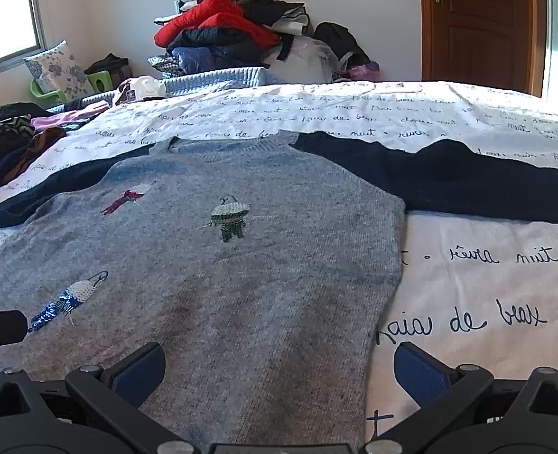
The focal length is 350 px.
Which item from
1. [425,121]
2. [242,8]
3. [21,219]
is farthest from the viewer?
[242,8]

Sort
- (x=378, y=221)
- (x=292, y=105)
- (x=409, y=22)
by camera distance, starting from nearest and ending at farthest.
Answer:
(x=378, y=221), (x=292, y=105), (x=409, y=22)

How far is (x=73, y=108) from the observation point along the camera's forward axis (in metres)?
1.181

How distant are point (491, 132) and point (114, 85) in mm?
2669

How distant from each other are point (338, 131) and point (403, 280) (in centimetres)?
29.1

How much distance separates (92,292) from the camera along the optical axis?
0.235 m

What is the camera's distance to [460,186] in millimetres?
304

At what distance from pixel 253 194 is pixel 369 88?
469 mm

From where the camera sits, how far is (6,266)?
0.906ft

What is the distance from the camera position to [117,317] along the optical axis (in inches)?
8.24

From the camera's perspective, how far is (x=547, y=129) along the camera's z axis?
43.7cm

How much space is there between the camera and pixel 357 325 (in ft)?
0.605

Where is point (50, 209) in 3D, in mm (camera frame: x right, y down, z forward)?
(-275, -27, 366)

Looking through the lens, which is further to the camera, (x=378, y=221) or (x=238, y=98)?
(x=238, y=98)

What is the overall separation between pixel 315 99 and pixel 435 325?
1.724ft

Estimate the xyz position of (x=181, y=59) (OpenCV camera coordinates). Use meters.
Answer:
(-0.528, -0.928, 1.746)

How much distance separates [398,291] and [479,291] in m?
0.055

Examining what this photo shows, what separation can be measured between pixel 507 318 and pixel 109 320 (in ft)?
0.816

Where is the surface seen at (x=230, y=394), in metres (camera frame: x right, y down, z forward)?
(-0.023, 0.079, 0.155)

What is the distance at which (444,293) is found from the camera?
0.651 feet

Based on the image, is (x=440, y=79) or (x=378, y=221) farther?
(x=440, y=79)

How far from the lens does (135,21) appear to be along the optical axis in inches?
92.67

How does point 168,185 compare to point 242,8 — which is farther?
point 242,8
